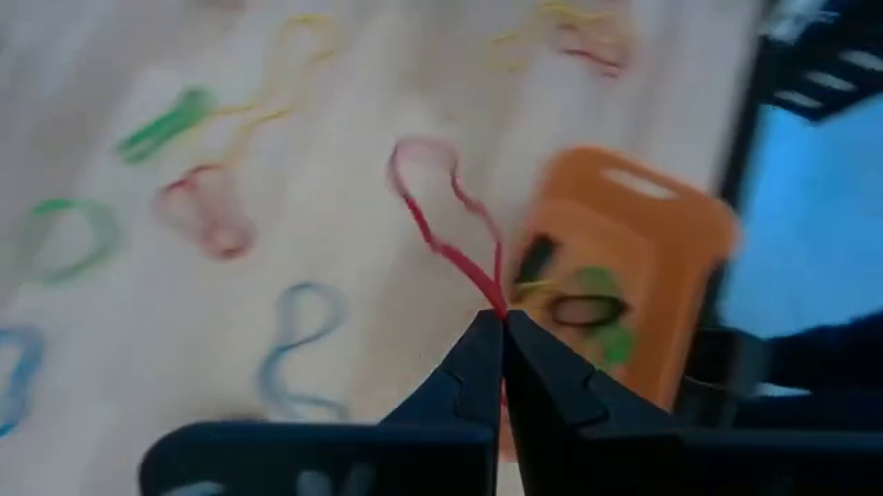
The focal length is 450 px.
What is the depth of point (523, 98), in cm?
37.8
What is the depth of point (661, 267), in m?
0.350
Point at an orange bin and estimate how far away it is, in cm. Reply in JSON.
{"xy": [627, 239], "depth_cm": 36.1}
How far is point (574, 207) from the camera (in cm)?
36.0
